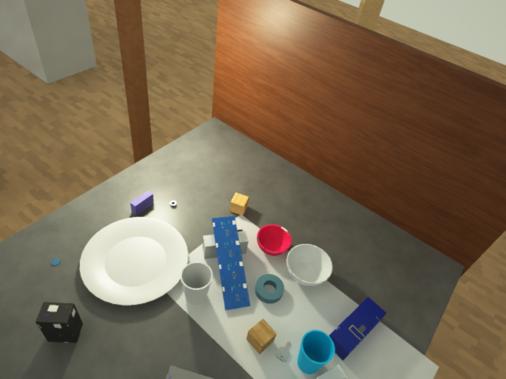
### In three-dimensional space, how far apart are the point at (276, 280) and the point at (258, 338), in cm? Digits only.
16

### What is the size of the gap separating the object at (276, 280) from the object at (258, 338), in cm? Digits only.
6

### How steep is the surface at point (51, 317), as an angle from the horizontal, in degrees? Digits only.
1

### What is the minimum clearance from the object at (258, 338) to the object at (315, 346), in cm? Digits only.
5

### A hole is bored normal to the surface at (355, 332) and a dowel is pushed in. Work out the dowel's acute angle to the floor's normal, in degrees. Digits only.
0

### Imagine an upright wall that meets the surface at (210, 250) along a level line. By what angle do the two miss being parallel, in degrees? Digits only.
0

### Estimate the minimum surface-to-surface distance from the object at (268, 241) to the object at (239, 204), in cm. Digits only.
8

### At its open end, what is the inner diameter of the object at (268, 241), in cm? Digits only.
8

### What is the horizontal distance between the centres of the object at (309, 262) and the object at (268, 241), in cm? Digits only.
11

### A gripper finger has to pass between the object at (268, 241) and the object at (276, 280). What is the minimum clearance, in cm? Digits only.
5

